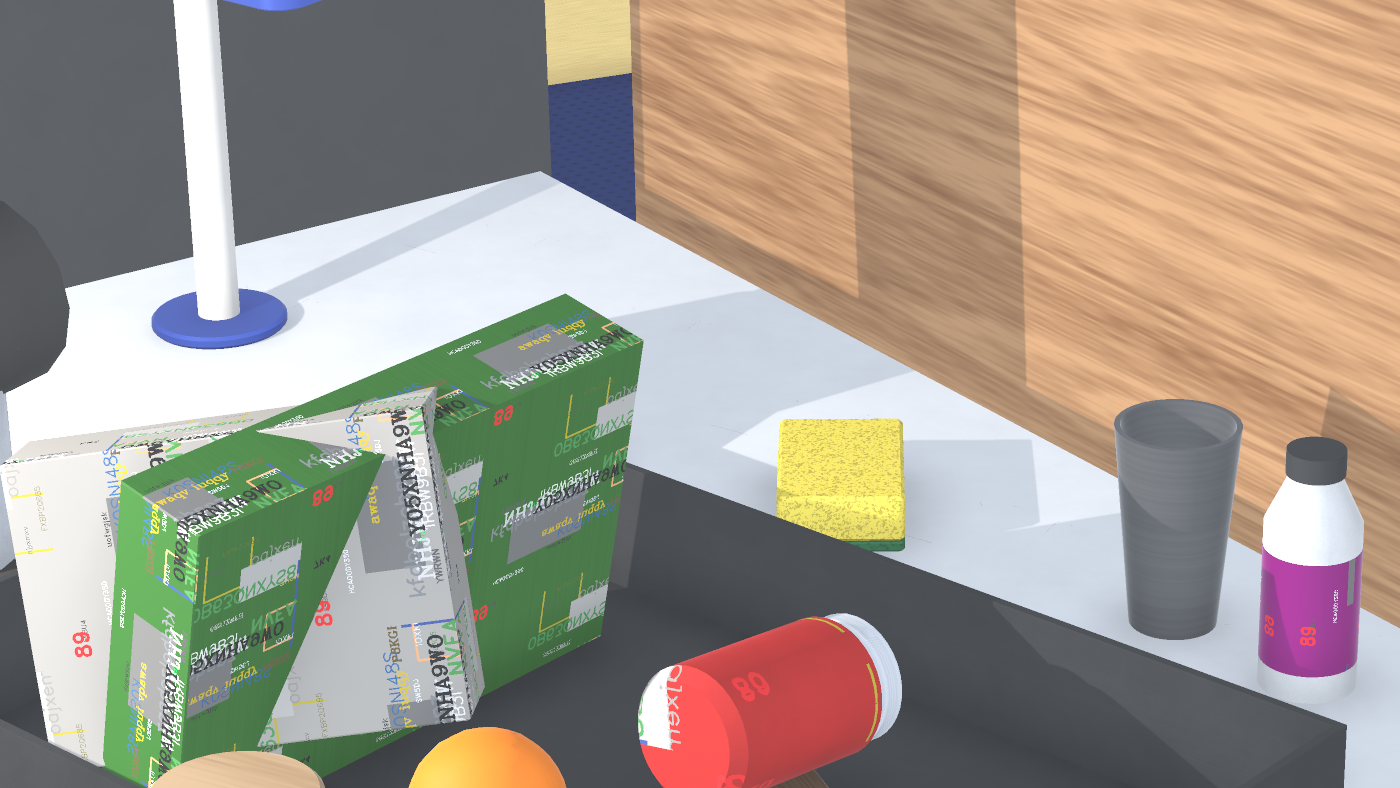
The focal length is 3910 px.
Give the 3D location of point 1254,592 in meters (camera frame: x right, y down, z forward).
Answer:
(0.295, 0.106, 2.079)

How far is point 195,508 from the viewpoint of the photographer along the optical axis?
5.807 ft

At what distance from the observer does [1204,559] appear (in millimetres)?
2011

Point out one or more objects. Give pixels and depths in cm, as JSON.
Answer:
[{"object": "cup", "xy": [1175, 511], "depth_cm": 199.4}, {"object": "box", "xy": [292, 510], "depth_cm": 179.5}]

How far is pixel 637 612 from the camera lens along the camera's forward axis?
2.07 m

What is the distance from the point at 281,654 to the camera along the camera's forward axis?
72.39 inches

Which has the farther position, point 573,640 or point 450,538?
point 573,640

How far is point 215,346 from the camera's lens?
94.99 inches

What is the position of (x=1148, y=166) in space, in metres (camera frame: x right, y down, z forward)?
(0.259, -0.132, 2.260)

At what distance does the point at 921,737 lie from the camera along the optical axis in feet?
6.35

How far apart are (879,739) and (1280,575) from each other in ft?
0.71

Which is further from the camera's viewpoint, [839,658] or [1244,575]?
[1244,575]

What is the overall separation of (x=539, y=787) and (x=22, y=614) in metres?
0.34

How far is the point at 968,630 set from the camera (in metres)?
1.93

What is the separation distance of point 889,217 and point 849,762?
656 mm

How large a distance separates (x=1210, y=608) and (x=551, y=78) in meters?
3.31

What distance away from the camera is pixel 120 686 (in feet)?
6.01

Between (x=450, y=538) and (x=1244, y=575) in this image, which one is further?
(x=1244, y=575)
